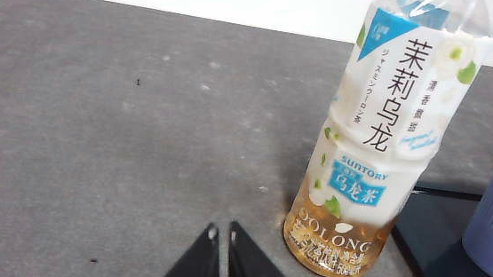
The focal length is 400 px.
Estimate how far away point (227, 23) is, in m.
0.70
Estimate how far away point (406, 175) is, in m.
0.22
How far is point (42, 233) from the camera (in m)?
0.26
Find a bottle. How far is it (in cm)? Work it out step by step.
Location: (425, 37)
Endpoints: (346, 68), (448, 121)
Size in the image = sqrt((448 - 346)^2 + (121 - 68)^2) = 115 px
Actual size ≈ 5.7 cm
Distance = focal length * actual size / size in the image = 400 * 5.7 / 115 = 19.8 cm
